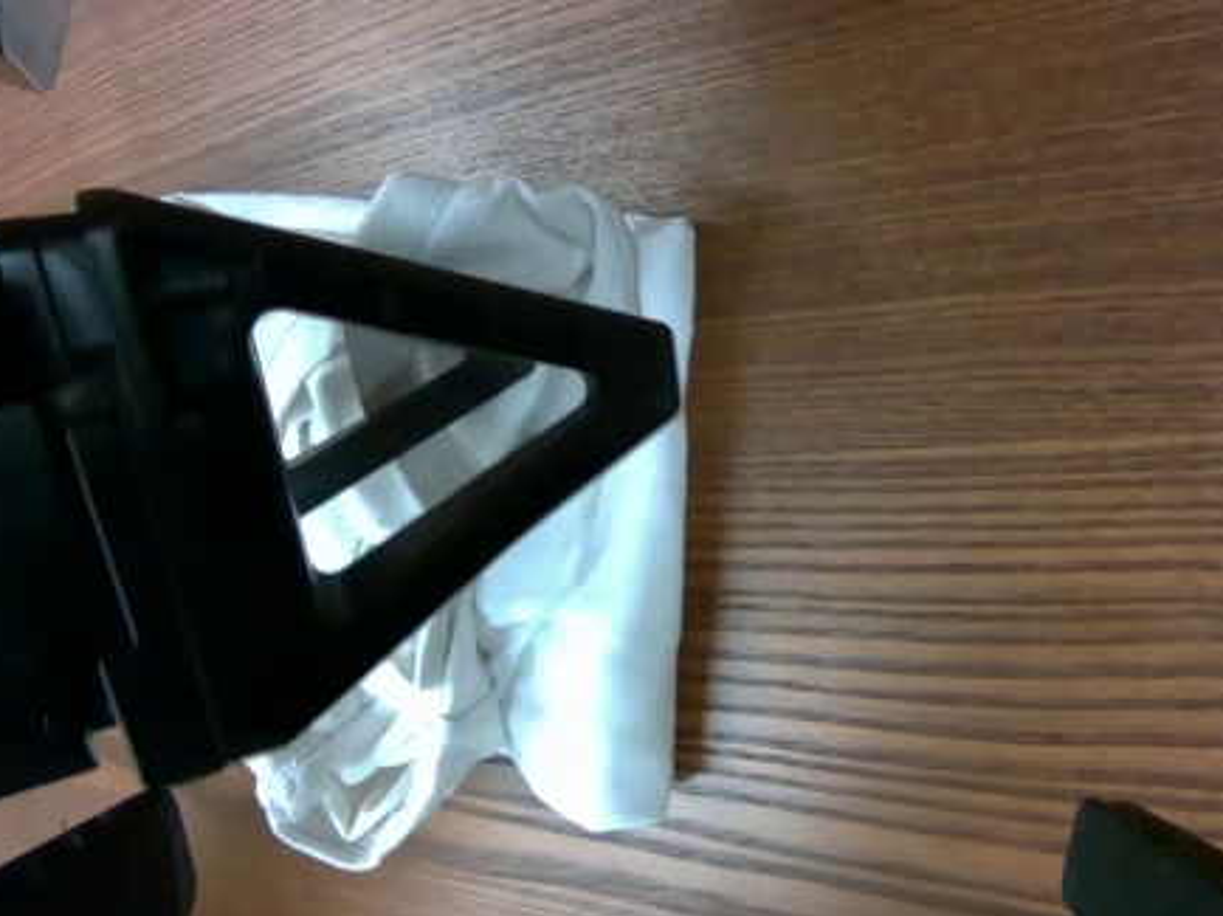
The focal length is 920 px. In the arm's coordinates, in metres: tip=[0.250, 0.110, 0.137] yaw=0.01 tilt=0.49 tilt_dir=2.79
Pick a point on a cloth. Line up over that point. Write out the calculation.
Cloth: pixel (528, 677)
Going straight down, the gripper lands at: (925, 508)
Offset right in the image ≈ -0.100 m
Offset up in the image ≈ -0.056 m
Image right, in the arm's axes = (cos(yaw), sin(yaw)) = (cos(0.01), sin(0.01)) = (1.000, 0.010)
Image up, in the arm's axes = (-sin(yaw), cos(yaw)) = (-0.010, 1.000)
Move = offset right × image right + offset up × image up = -0.100 × (1.000, 0.010) + (-0.056) × (-0.010, 1.000) = (-0.099, -0.057) m
New position = tip + move = (0.250, 0.110) + (-0.099, -0.057) = (0.151, 0.053) m
Distance to move = √((-0.099)² + (-0.057)²) = 0.114 m
Lined up before the move (within 0.02 m)? 0.114 ≥ 0.02, so no
